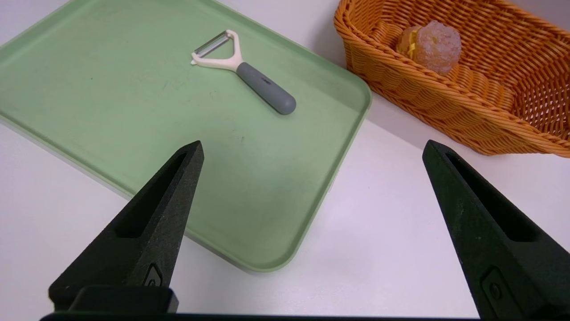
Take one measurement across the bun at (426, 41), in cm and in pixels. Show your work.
Physical size ~ 7.6 cm
Opposite edges: (403, 31), (460, 57)
Size in the image = sqrt((460 - 403)**2 + (57 - 31)**2) = 63 px
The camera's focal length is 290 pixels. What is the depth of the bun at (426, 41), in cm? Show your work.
Distance = focal length * physical size / size in the image = 290 * 7.6 / 63 = 35.0 cm
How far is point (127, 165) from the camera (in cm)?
29.0
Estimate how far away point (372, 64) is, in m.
0.326
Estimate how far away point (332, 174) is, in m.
0.316
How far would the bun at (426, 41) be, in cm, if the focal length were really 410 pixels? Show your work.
Distance = focal length * physical size / size in the image = 410 * 7.6 / 63 = 49.5 cm
